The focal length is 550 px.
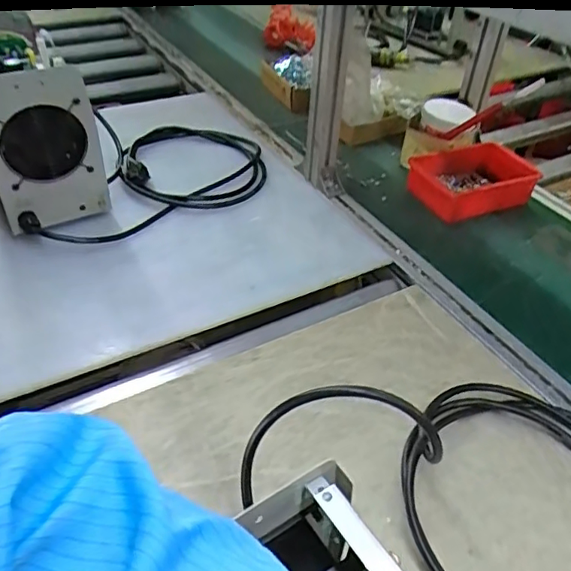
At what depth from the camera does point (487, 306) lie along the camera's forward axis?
74.7 centimetres

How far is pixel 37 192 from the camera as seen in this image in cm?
81.6

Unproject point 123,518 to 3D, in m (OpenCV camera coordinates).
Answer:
(-0.056, 0.081, 0.190)

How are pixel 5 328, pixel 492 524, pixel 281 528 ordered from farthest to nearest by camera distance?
pixel 5 328 > pixel 492 524 > pixel 281 528

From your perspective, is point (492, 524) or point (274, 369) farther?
point (274, 369)

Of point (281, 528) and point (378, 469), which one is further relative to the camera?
point (378, 469)

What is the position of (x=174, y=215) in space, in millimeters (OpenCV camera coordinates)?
(-179, -114, 886)

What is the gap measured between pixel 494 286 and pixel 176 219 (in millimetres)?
491

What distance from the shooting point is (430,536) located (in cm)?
51.3

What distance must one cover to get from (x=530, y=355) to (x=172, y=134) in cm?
72.7

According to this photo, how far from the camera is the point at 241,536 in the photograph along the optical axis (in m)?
0.213

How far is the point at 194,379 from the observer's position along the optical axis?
645mm

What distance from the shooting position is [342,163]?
3.235ft

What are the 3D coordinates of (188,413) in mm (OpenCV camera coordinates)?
(-107, 142, 606)

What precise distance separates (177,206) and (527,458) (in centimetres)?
62.7

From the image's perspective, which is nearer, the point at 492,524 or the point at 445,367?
the point at 492,524

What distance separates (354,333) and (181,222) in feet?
1.151

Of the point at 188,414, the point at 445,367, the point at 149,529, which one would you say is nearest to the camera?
the point at 149,529

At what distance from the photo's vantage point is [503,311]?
73.3 cm

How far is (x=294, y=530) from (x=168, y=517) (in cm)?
14.7

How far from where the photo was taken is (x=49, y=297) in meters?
0.785

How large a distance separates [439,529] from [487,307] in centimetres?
33.1

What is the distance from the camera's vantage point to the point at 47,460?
0.190 meters
